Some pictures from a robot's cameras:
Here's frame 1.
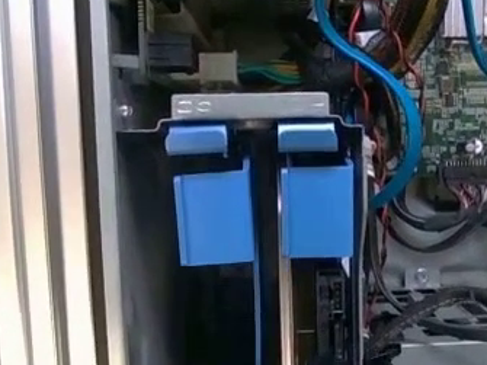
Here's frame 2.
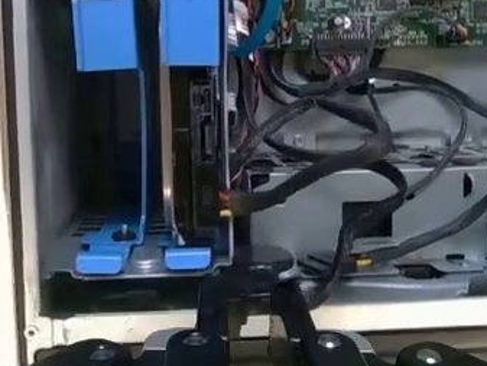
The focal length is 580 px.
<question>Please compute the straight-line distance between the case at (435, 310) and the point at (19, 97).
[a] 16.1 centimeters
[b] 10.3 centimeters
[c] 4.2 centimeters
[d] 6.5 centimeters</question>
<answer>a</answer>
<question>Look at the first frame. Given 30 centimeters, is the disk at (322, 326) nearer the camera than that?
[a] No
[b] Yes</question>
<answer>b</answer>
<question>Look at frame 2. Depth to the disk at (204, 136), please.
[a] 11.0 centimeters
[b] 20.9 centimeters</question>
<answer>b</answer>
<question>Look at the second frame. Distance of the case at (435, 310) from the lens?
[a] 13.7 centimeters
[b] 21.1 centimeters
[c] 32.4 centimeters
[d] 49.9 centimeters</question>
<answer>b</answer>
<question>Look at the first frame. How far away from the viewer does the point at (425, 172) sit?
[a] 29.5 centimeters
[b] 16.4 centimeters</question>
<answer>a</answer>
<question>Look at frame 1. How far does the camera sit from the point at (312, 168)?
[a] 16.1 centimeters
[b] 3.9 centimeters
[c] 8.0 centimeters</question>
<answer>a</answer>
